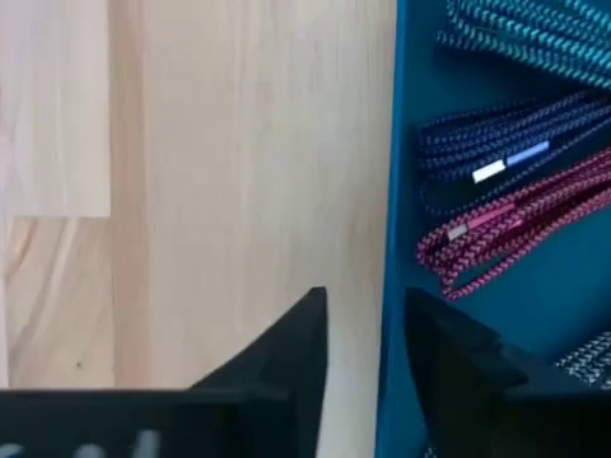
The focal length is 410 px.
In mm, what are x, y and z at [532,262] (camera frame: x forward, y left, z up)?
(137, -79, -12)

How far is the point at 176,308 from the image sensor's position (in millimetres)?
166

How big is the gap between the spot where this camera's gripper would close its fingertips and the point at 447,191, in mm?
55

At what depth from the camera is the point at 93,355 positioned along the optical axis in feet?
0.560

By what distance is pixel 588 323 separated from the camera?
0.444 feet

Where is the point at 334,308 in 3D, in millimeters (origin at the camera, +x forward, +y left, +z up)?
(158, -11, -31)

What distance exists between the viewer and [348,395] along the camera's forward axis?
159 mm

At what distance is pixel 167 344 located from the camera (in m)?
0.167

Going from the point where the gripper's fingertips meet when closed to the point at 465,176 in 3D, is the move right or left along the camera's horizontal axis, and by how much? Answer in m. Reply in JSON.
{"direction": "right", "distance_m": 0.035}

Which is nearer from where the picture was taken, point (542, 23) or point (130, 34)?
point (542, 23)

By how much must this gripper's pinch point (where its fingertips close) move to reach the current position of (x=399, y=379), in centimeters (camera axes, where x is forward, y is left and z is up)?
(4.3, -1.7, -3.7)

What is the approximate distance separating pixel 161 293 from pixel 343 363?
77mm

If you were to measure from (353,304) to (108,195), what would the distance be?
10.5 centimetres

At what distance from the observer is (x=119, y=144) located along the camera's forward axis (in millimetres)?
166

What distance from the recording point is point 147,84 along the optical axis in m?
0.163

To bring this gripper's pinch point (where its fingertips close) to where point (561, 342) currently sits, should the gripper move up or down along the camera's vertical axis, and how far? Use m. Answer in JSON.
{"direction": "down", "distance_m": 0.021}

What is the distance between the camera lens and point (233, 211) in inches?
6.34

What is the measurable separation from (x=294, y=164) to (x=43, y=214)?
0.338ft

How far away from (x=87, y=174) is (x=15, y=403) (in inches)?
5.87

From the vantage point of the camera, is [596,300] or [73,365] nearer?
[596,300]

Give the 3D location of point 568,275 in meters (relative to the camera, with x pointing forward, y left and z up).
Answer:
(0.135, -0.091, -0.016)

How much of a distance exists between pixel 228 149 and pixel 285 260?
0.048m

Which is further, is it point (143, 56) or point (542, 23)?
point (143, 56)

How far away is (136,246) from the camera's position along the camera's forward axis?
167 millimetres

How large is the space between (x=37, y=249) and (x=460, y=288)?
0.164m
